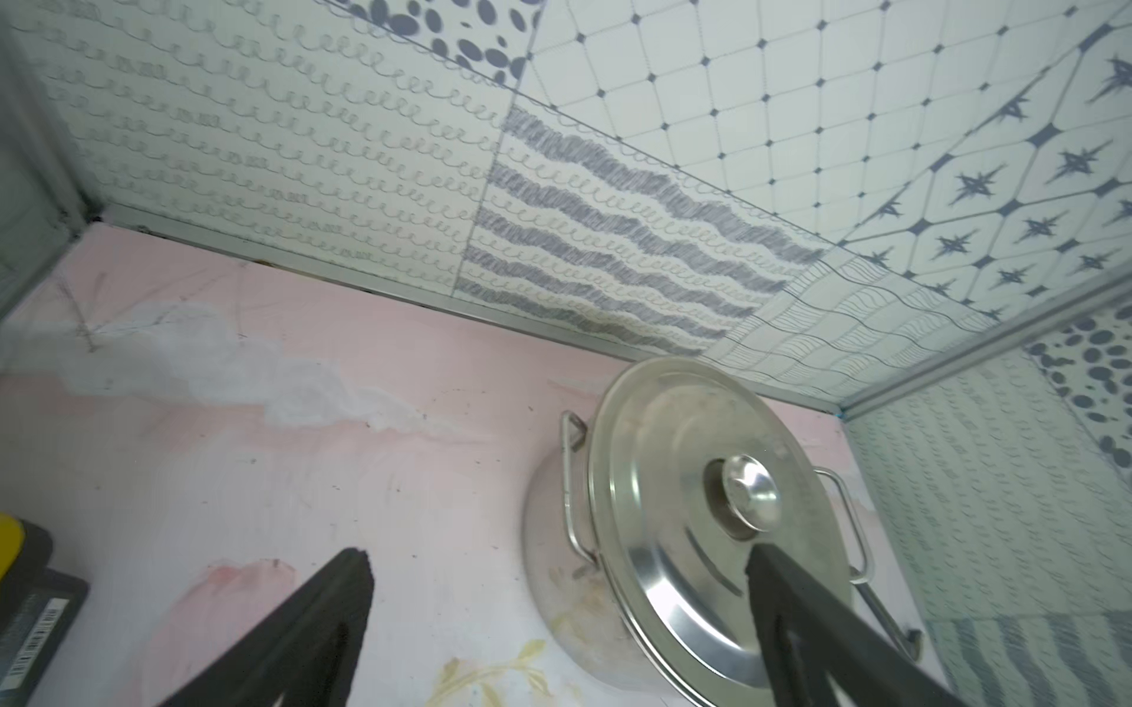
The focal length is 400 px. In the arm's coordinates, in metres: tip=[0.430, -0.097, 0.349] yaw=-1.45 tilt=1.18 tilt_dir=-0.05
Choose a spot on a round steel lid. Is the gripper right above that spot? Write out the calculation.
Round steel lid: pixel (705, 482)
Going straight down, the gripper lands at: (406, 653)
Error right in the picture ≈ 0.186 m
Error up in the picture ≈ 0.098 m
Picture right, in the arm's axes = (cos(yaw), sin(yaw)) = (cos(-1.45), sin(-1.45)) = (0.121, -0.993)
Picture up, in the arm's axes = (-sin(yaw), cos(yaw)) = (0.993, 0.121)
Move = error right · picture right + error up · picture up = 0.186 · (0.121, -0.993) + 0.098 · (0.993, 0.121) = (0.120, -0.173) m
New position = tip + move = (0.430, -0.097) + (0.120, -0.173) = (0.550, -0.270) m
Distance to move = √(0.120² + (-0.173)²) = 0.211 m
Lined up (within 0.02 m)? 0.211 ≥ 0.02, so no
